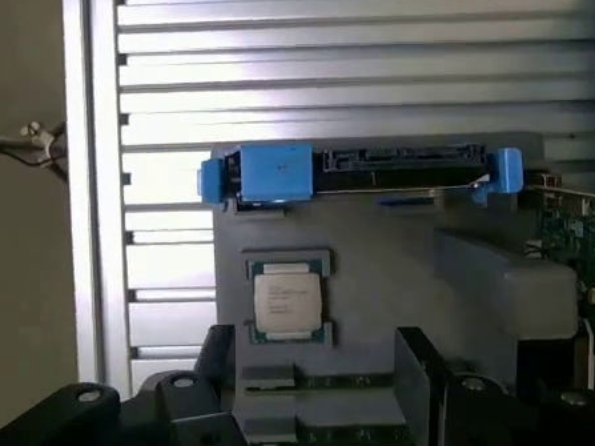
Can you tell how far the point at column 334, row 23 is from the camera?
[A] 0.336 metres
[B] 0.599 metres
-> [A]
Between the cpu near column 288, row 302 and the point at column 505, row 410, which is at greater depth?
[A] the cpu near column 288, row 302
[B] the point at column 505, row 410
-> [A]
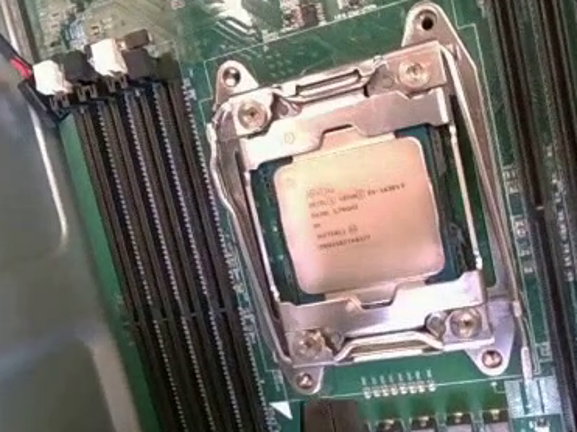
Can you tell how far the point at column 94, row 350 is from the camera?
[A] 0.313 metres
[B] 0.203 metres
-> [B]
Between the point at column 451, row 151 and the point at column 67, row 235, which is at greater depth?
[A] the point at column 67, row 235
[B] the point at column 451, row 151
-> [A]
